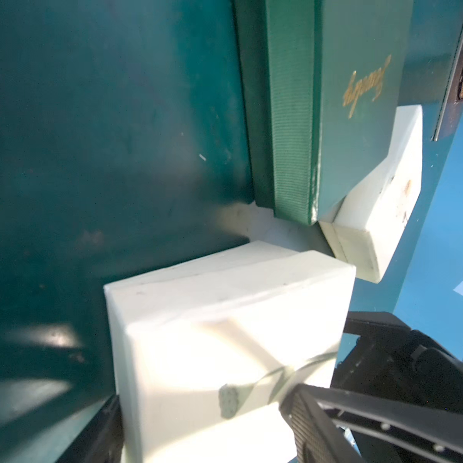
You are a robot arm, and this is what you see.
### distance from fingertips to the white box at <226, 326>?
approx. 3.4cm

